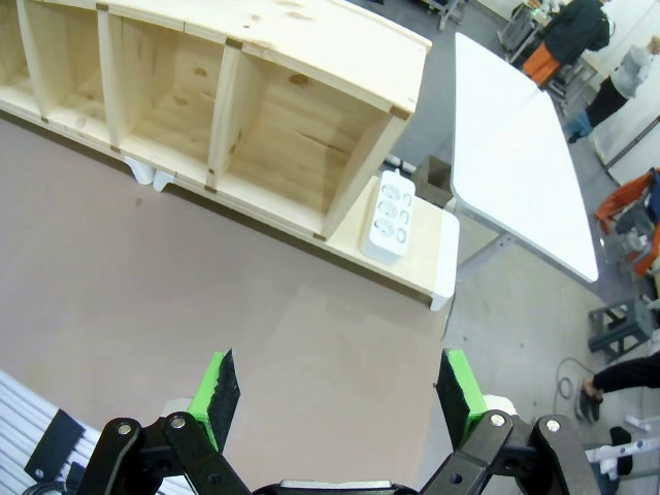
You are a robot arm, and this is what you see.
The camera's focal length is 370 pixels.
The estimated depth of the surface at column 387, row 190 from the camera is 0.66 metres.
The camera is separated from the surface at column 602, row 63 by 3.99 metres.
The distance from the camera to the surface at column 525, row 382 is 1.82 metres.
